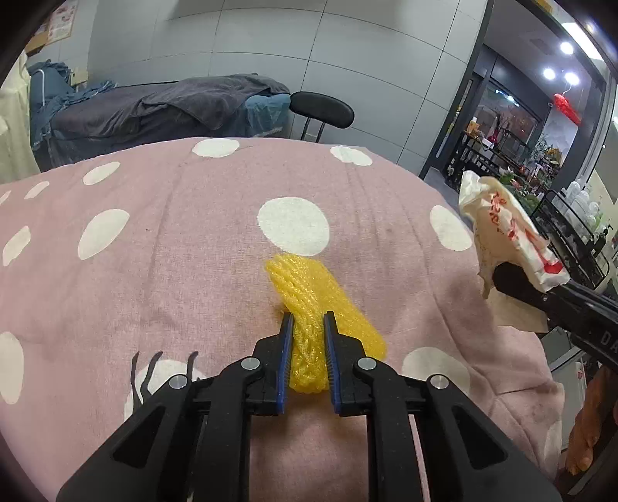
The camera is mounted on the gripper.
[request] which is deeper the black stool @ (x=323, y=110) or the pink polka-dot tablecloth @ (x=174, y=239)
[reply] the black stool
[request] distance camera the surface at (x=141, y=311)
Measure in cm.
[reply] Approximately 13.2 cm.
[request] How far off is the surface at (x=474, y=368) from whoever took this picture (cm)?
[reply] Its depth is about 16.3 cm.
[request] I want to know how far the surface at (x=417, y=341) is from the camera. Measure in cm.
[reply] It's roughly 19.7 cm from the lens.
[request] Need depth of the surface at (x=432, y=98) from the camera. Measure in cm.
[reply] The camera is 83.9 cm from the surface at (x=432, y=98).
